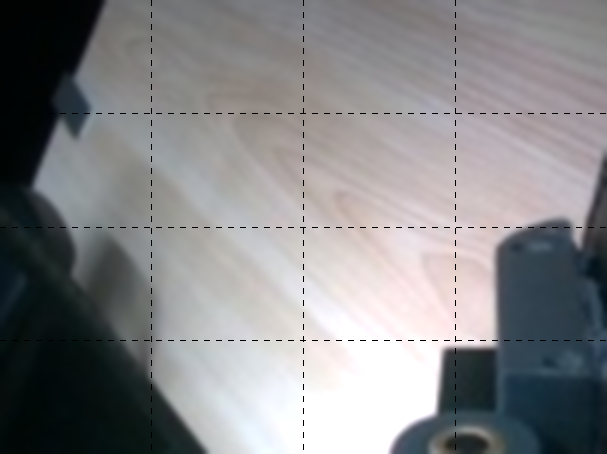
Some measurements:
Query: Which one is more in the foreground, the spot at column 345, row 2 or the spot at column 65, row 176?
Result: the spot at column 345, row 2
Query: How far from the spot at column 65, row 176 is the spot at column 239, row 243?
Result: 7.4 in
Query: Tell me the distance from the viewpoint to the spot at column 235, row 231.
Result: 16.9 in
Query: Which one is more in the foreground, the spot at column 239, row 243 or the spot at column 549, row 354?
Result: the spot at column 549, row 354
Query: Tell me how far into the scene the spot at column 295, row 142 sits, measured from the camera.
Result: 16.0 in
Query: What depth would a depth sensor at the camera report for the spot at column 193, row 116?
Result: 18.8 in
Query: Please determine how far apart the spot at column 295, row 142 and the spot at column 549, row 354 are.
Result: 13.1 in
